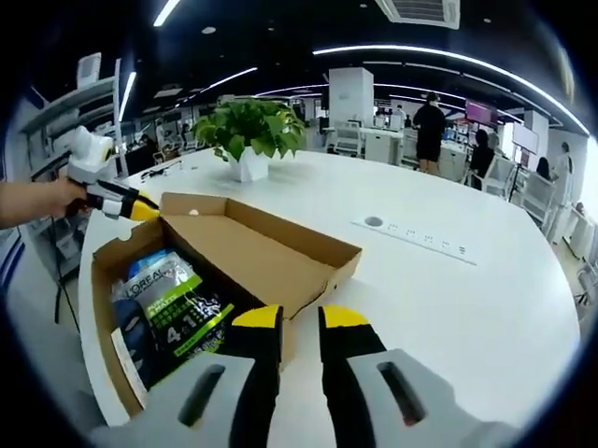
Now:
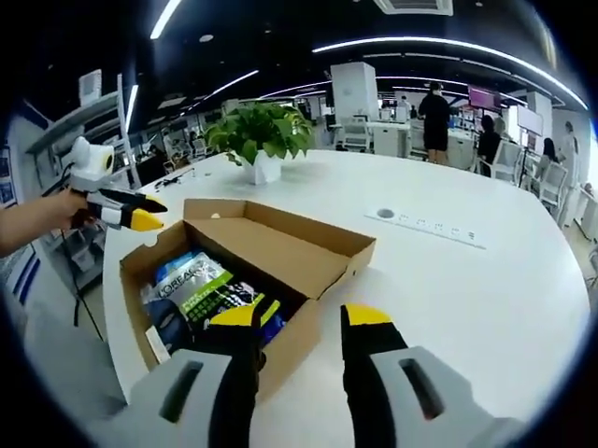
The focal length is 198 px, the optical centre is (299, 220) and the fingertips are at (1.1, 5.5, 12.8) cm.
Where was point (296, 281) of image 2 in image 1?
[270, 291]
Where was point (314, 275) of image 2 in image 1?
[291, 285]
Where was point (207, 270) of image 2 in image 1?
[177, 271]
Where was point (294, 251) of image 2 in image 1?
[272, 257]
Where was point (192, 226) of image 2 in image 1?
[167, 222]
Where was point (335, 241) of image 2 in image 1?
[318, 248]
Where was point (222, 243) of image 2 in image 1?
[193, 243]
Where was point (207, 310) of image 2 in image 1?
[173, 317]
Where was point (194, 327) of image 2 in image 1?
[157, 335]
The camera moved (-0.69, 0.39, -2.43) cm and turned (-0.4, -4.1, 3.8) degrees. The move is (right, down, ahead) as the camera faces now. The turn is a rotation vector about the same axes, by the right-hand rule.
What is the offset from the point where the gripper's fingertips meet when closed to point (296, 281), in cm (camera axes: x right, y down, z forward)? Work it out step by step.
Same point in image 1: (270, 291)
Lens distortion: too large to triangulate
Depth ≈ 18.1 cm
Right of the camera ≈ -0.3 cm
Down from the camera ≈ 5.8 cm
From the fingertips = (right, down, depth) - fingertips = (-0.3, 5.8, 18.1) - (1.1, 5.5, 12.8) = (-1.4, 0.3, 5.3) cm
Is that point where the fingertips would close? no
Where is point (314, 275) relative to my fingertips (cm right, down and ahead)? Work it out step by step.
Same point in image 1: (291, 285)
Lens distortion: too large to triangulate
Depth ≈ 20.4 cm
Right of the camera ≈ 1.6 cm
Down from the camera ≈ 5.9 cm
From the fingertips = (right, down, depth) - fingertips = (1.6, 5.9, 20.4) - (1.1, 5.5, 12.8) = (0.5, 0.4, 7.6) cm
Is that point where the fingertips would close? no
